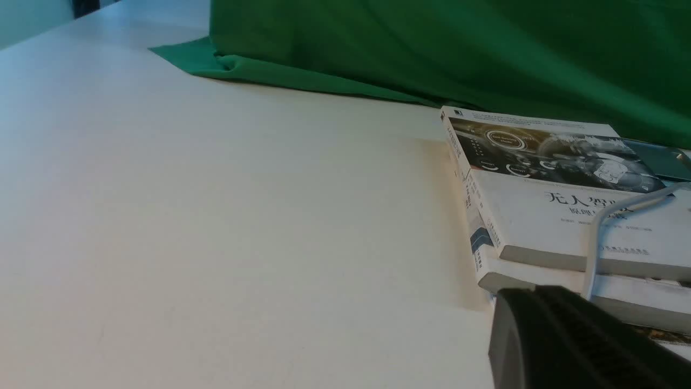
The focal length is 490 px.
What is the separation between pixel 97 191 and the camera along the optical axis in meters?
0.367

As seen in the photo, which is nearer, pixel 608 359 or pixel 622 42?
pixel 608 359

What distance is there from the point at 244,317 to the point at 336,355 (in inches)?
2.28

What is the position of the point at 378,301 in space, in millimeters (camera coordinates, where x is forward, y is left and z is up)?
(309, -19, -64)

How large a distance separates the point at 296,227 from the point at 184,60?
36.2 centimetres

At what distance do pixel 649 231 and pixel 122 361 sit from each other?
1.154 ft

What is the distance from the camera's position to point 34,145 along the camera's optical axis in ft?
1.340

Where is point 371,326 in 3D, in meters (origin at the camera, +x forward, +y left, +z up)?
(0.291, -0.014, -0.075)

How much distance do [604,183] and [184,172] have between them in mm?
348

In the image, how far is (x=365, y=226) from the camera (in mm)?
378

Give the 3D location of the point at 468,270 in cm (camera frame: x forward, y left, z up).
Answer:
(34.8, -8.6, -5.0)

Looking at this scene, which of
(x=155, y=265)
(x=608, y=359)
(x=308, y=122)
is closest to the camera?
(x=608, y=359)

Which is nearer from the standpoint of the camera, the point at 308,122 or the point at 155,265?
the point at 155,265

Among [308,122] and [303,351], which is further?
[308,122]

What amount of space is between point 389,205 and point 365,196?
0.88 inches

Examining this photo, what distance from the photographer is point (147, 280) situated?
0.975ft

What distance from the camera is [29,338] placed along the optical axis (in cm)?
25.1

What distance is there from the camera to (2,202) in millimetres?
340

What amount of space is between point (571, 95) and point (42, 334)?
0.579 m

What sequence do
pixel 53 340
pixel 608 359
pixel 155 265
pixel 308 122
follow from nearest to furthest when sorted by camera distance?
1. pixel 608 359
2. pixel 53 340
3. pixel 155 265
4. pixel 308 122

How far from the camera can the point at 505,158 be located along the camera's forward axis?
1.383 ft

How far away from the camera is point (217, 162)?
0.427 meters

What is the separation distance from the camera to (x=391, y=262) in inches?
13.56
